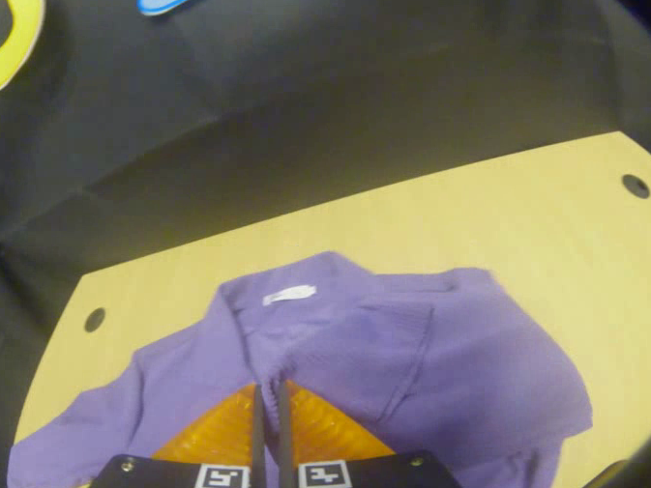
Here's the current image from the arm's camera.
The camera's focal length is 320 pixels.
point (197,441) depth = 7.9 centimetres.
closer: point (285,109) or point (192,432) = Point (192,432).
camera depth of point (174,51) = 24.6 centimetres.
